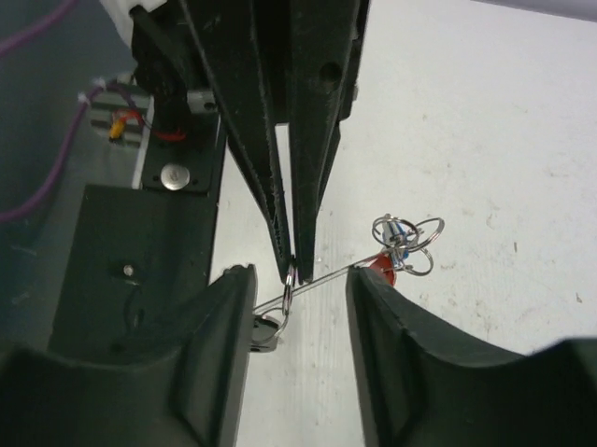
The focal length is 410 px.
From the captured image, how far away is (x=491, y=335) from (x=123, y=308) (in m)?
0.377

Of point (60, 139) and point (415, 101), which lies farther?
point (415, 101)

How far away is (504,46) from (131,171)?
1.784 ft

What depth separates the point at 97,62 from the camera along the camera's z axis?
0.472 metres

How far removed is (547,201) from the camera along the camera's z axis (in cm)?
49.9

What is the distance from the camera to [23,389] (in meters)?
0.038

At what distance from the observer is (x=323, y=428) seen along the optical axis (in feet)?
1.229

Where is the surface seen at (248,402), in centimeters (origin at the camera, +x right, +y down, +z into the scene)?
(-4.6, 16.5, 37.3)

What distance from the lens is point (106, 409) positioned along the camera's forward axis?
0.171 feet

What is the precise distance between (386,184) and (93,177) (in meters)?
0.320

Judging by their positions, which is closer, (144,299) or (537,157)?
(144,299)

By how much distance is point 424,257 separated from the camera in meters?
0.449

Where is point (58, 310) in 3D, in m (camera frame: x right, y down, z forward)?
(-0.221, 0.080, 0.376)

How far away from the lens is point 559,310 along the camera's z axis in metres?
0.450

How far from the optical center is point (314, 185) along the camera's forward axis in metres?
0.148

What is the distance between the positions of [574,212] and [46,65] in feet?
2.151

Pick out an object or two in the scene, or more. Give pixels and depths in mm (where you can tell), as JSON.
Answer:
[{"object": "dark-headed key", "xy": [262, 334], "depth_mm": 391}, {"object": "thin silver keyring", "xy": [331, 276]}, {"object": "blue key", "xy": [396, 252], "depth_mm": 433}]

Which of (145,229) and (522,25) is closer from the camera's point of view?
(145,229)
